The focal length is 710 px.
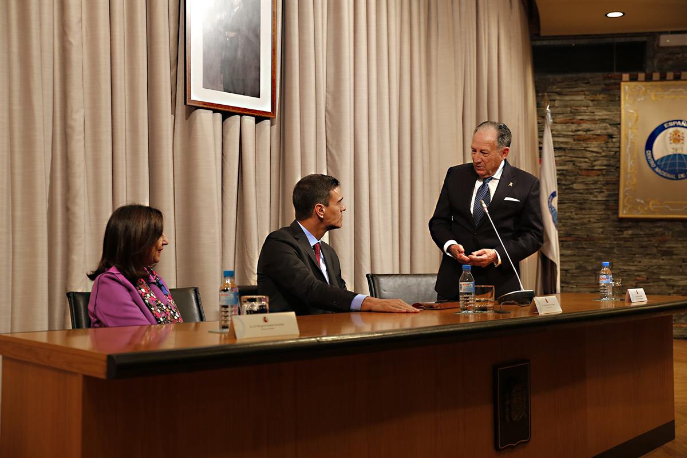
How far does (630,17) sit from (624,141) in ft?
4.41

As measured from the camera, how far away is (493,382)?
2285 mm

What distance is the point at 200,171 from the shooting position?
10.8 feet

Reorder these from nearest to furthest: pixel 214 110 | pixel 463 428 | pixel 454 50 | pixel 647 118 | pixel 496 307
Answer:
pixel 463 428, pixel 496 307, pixel 214 110, pixel 454 50, pixel 647 118

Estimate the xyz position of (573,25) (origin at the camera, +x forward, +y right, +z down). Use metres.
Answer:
(6.51, 2.12, -1.87)

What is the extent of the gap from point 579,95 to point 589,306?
517 centimetres

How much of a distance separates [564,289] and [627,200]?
110 cm

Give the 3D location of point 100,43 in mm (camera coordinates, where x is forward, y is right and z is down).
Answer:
(2932, -1006, -767)

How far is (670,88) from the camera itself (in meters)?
7.04

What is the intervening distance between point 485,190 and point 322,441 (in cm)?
161

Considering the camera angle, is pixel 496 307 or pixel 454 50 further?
pixel 454 50

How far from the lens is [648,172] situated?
708 centimetres

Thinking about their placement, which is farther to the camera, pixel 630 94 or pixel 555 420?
pixel 630 94

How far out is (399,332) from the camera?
173 centimetres

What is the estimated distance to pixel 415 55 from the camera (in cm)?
468

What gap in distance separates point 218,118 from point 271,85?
40 cm

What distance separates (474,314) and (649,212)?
217 inches

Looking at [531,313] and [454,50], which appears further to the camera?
[454,50]

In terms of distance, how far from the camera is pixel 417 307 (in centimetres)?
253

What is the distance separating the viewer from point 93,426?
4.47 ft

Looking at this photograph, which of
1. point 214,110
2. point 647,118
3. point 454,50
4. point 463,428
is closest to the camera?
point 463,428

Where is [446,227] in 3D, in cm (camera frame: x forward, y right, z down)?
(316, 46, -1)

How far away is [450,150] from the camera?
4.88 metres
